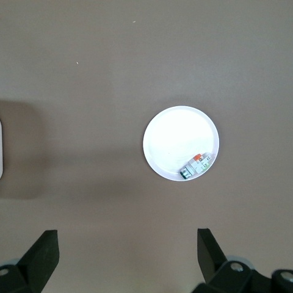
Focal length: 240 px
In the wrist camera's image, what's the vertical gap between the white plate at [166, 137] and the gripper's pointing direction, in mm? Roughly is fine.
35 mm up
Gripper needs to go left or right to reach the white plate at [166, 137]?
right
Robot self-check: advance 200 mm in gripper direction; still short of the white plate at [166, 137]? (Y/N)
Y
